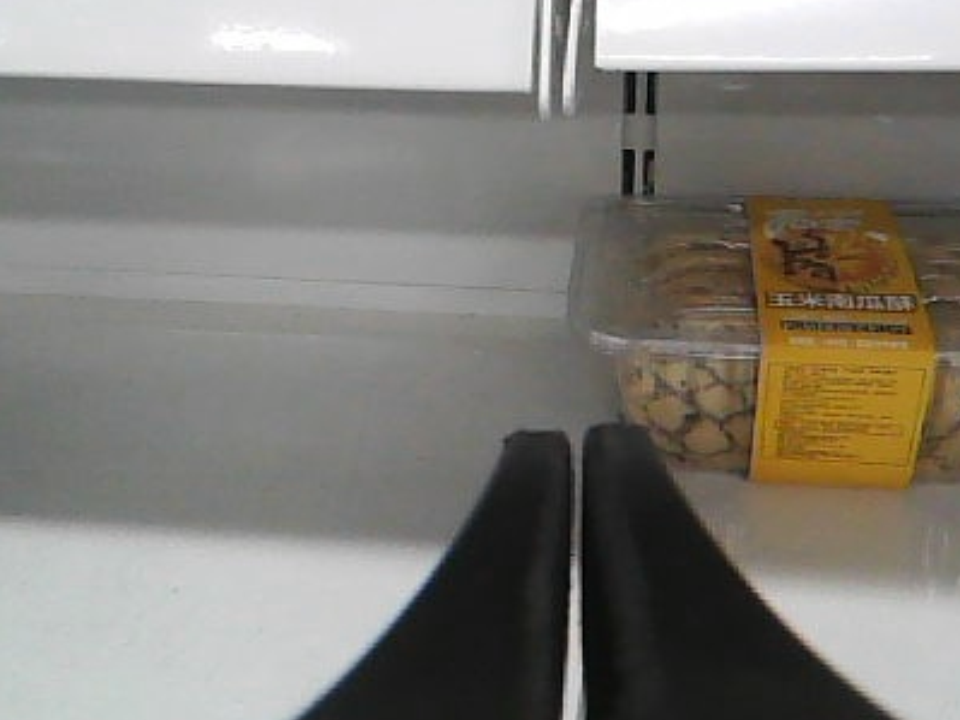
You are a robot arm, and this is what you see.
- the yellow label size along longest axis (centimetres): 15.0
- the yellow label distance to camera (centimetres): 51.6
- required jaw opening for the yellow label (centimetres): 7.4
